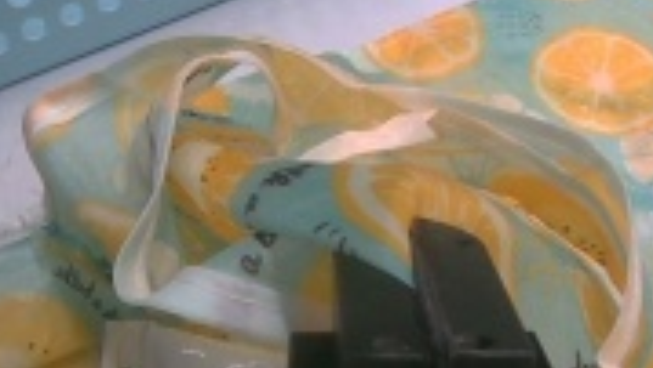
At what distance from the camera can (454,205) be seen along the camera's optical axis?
5.43 inches

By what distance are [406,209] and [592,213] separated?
0.055 m

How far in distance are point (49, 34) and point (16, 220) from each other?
0.242 feet

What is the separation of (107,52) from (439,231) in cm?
22.7

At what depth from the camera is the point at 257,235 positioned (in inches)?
5.47

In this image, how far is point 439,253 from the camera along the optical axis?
10.6 centimetres

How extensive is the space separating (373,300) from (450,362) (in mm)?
19

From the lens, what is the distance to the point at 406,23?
32.1cm

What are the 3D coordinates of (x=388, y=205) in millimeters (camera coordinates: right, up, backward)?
(10, -4, -126)

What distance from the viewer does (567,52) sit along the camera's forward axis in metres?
0.294

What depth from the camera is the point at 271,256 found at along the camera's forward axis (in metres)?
0.138

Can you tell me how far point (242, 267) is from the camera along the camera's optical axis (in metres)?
0.146

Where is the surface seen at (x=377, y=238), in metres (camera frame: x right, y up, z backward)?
(0.008, -0.008, -0.119)

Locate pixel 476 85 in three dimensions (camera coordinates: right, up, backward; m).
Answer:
(0.054, 0.035, -0.287)

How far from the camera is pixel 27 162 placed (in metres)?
0.281

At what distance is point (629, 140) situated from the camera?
0.270m
